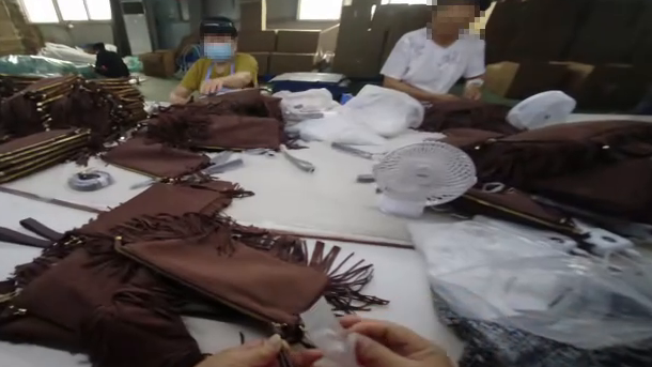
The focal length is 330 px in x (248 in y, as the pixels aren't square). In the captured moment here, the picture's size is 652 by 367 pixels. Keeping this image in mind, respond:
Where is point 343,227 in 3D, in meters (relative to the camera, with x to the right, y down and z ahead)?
(0.030, 0.117, 0.685)

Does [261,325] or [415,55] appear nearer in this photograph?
[261,325]

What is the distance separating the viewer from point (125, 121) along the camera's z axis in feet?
3.542

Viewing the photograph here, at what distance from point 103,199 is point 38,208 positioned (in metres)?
0.138

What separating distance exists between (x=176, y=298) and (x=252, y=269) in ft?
0.378

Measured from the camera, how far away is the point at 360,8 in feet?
20.294

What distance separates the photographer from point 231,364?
0.300 metres

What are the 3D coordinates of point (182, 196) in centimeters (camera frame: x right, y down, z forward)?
(-30.8, 3.6, 66.7)

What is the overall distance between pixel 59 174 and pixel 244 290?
0.731m

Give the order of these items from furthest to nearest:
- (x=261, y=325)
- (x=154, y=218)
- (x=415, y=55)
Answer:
(x=415, y=55) > (x=154, y=218) > (x=261, y=325)

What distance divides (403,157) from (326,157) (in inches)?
14.30

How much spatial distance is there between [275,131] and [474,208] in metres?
0.615

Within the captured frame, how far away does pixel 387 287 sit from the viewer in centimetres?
54.2

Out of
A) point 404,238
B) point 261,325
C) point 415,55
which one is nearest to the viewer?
point 261,325

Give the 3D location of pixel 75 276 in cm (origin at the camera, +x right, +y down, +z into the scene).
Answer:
(-34.5, 17.5, 38.6)

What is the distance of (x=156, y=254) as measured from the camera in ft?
1.433

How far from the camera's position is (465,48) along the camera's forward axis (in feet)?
5.707

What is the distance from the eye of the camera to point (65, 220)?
56.2 centimetres

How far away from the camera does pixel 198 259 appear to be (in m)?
0.450

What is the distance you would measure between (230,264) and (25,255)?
38.2cm

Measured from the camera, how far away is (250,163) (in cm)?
92.7
